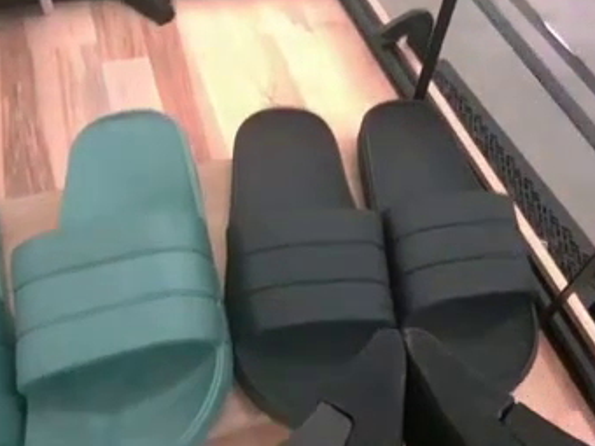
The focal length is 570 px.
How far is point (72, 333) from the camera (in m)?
0.266
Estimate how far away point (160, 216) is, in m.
0.307
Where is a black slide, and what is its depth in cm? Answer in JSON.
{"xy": [462, 278], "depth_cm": 33.0}
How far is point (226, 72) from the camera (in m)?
0.554
